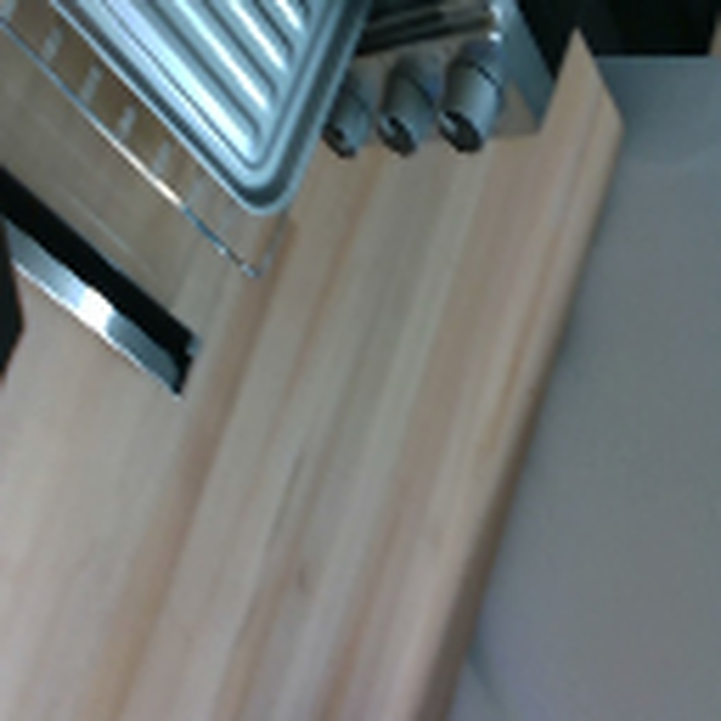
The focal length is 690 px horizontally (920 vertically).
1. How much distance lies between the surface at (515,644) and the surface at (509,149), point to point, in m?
0.399 m.
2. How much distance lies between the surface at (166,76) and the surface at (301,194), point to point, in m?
0.187 m.
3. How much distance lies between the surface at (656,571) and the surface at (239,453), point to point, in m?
0.461 m.
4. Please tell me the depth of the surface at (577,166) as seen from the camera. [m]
0.772 m.
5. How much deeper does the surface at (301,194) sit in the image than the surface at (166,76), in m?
0.176 m.
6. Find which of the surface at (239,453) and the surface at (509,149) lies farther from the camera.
The surface at (509,149).
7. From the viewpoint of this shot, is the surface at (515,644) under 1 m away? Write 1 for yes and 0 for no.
1
